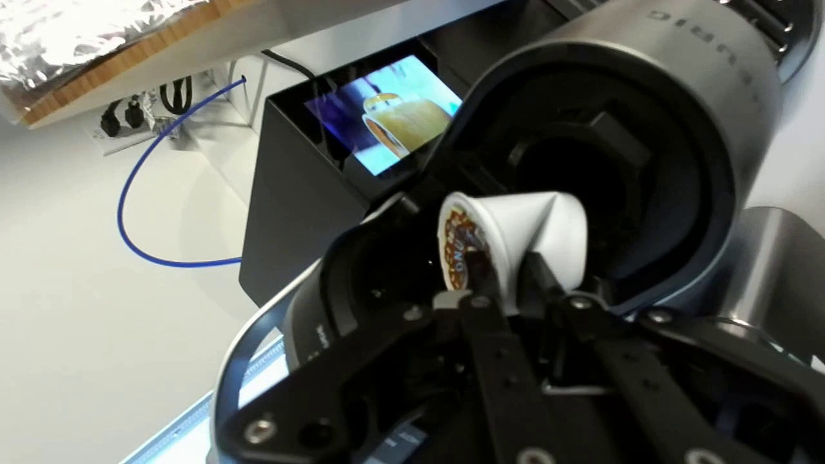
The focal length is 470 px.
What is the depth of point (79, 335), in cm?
69.1
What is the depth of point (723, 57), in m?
0.174
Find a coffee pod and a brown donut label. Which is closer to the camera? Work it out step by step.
Coffee pod: at (505, 226), depth ≈ 16.2 cm
Brown donut label: at (465, 237), depth ≈ 18.4 cm
Depths: 16.2 < 18.4
Closer to the camera: coffee pod
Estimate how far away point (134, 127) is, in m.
0.798
